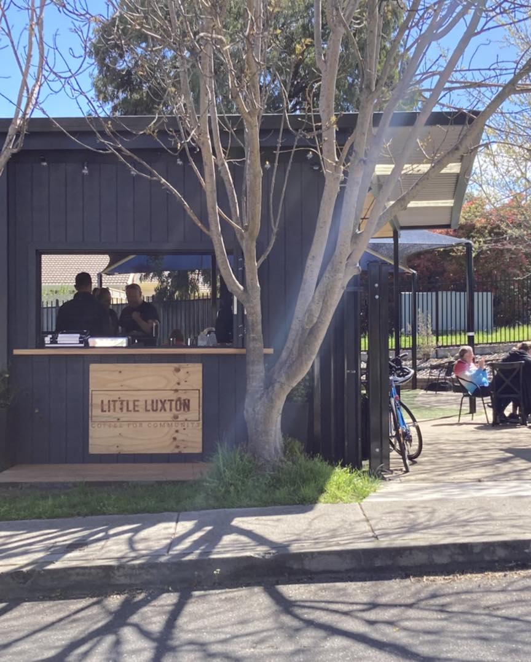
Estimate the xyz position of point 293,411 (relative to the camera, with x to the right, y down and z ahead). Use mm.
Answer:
(299, 864, 7773)

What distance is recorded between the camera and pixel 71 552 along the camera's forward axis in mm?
5328

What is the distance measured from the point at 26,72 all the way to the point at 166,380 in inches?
134

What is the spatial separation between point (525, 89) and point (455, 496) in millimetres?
3789

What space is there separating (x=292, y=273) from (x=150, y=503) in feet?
9.46

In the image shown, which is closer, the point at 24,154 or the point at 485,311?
the point at 24,154

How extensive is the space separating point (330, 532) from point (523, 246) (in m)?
12.4

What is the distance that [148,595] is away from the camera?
16.1 feet

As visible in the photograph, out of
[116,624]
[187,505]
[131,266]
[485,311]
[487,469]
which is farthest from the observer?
[485,311]

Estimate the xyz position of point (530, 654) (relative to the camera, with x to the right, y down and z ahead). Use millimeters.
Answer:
(1397, 1705, 3830)

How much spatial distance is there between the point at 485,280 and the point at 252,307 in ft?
51.1

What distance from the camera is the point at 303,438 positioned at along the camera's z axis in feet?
25.6

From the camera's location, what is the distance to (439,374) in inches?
629

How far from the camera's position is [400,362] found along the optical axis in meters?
8.59

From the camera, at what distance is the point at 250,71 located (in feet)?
21.4

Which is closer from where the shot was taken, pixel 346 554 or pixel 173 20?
pixel 346 554

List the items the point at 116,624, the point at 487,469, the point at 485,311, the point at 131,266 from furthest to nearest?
the point at 485,311, the point at 131,266, the point at 487,469, the point at 116,624

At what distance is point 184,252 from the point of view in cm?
816

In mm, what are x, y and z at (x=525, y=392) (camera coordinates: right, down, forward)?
(3760, 883, 10500)

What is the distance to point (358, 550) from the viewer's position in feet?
17.0

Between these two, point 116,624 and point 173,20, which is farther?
point 173,20

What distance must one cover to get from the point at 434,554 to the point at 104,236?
4.79 meters

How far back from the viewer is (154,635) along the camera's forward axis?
4.23 metres
